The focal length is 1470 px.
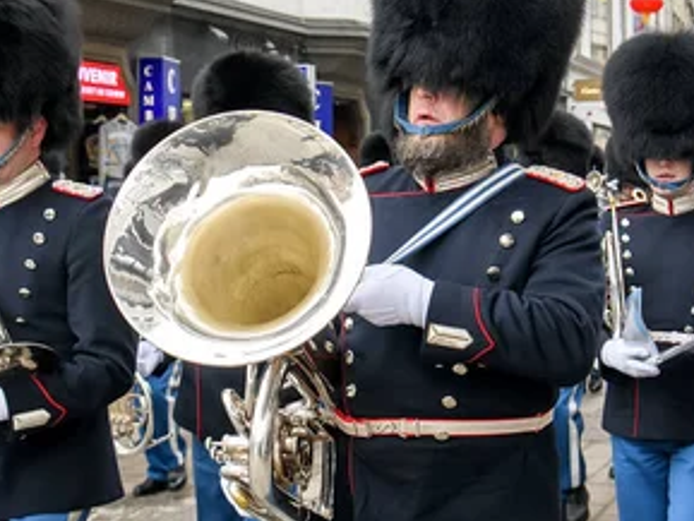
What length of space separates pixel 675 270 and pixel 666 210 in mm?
241

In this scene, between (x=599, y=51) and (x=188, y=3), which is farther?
(x=599, y=51)

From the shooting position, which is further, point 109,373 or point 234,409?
point 109,373

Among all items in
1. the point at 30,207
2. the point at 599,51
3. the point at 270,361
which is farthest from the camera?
the point at 599,51

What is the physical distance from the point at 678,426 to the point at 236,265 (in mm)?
2398

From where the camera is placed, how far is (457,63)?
3423mm

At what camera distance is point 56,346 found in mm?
4091

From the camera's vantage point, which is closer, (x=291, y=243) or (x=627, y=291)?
(x=291, y=243)

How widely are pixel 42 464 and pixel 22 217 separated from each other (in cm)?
71

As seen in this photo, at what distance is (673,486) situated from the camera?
16.8ft

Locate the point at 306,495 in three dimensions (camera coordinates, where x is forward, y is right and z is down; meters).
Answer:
(3.33, -0.09, 0.53)

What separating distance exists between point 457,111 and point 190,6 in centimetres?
1518

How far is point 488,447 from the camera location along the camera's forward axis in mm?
3308

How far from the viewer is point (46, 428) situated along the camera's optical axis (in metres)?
3.99

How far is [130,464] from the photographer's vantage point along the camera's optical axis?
10397 mm

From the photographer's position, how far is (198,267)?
10.4 ft

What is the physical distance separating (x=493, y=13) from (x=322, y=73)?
18084 millimetres

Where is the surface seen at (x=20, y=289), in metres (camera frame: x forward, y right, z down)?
(4.06, -0.91, 0.08)

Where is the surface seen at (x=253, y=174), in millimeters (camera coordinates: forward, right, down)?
(3204, -204, -188)

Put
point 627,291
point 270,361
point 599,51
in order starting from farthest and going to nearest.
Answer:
point 599,51 → point 627,291 → point 270,361

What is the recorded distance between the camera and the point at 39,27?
455cm

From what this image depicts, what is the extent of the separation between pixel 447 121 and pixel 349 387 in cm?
66

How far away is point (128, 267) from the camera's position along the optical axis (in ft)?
10.7
